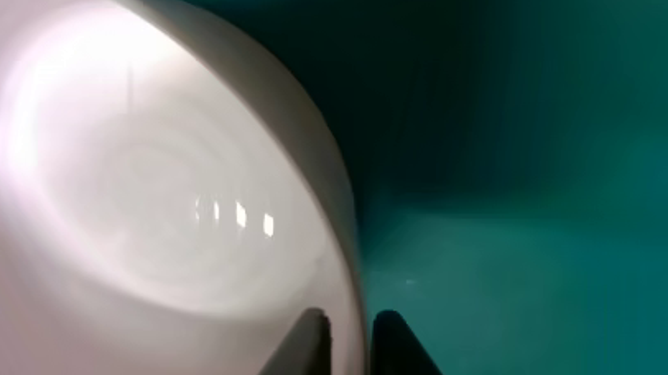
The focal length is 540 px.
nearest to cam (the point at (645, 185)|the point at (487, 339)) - the point at (645, 185)
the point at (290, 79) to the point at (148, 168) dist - 4.3 centimetres
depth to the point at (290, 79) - 11.4 centimetres
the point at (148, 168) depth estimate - 13.0 centimetres
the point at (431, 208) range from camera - 11.8 centimetres
